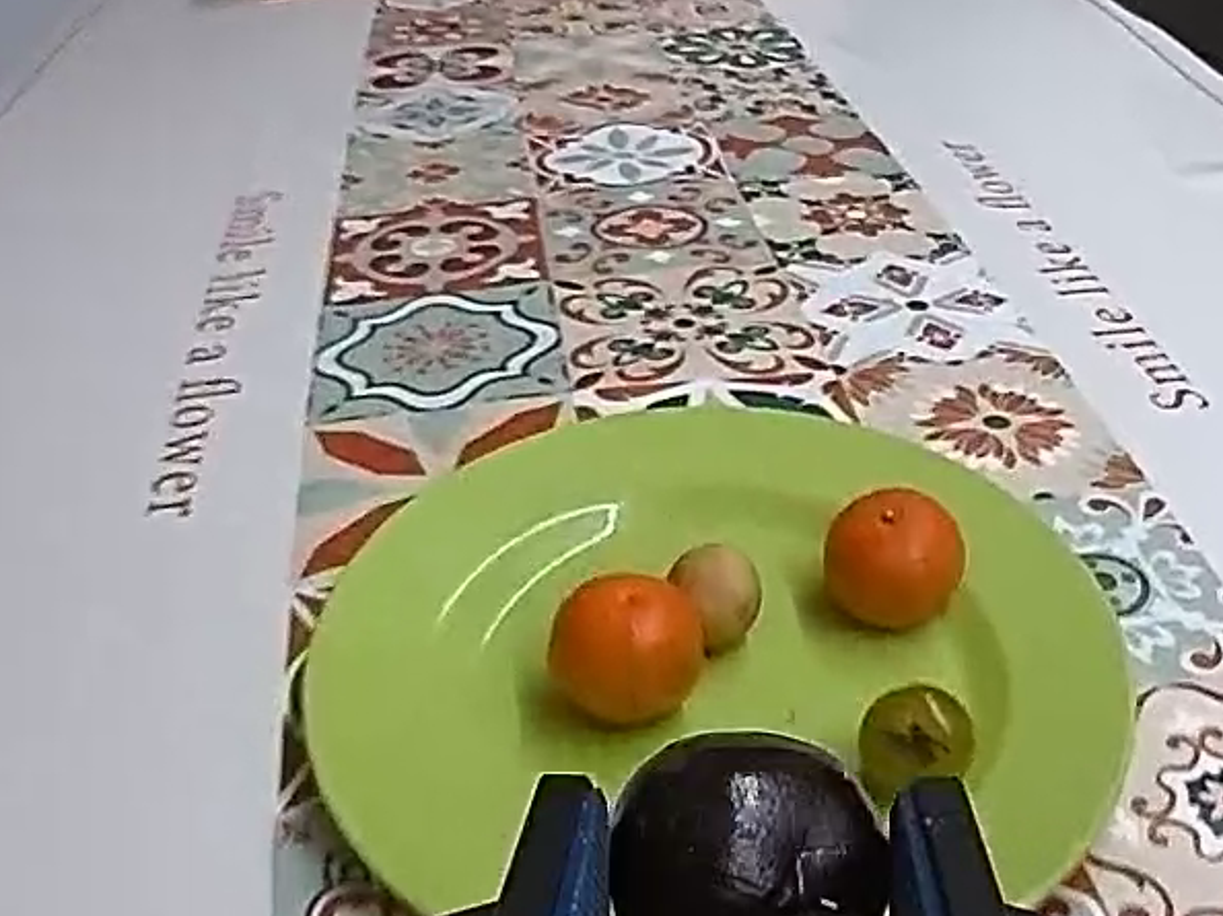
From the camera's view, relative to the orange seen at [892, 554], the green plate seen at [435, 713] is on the left.
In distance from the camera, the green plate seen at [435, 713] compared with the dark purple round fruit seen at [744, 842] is farther.
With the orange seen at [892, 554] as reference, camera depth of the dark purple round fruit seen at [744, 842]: closer.
